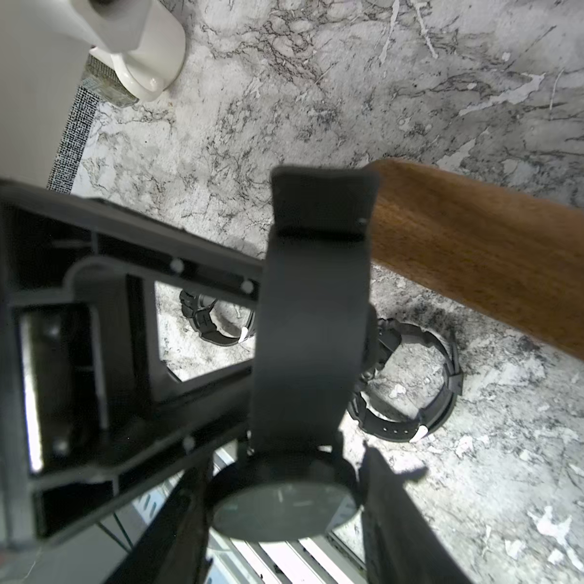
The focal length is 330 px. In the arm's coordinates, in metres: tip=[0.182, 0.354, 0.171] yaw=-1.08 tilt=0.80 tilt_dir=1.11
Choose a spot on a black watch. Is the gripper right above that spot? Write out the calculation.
Black watch: at (396, 333)
Where the gripper would land: (405, 394)
Error right in the picture ≈ 0.004 m
Error up in the picture ≈ 0.040 m
Picture right, in the arm's axes = (cos(yaw), sin(yaw)) = (cos(-1.08), sin(-1.08)) = (0.471, -0.882)
Picture up, in the arm's axes = (-sin(yaw), cos(yaw)) = (0.882, 0.471)
Move = error right · picture right + error up · picture up = 0.004 · (0.471, -0.882) + 0.040 · (0.882, 0.471) = (0.037, 0.015) m
New position = tip + move = (0.182, 0.354) + (0.037, 0.015) = (0.219, 0.369) m
Length of the move = √(0.037² + 0.015²) = 0.040 m
Lined up (within 0.02 m)? 0.040 ≥ 0.02, so no
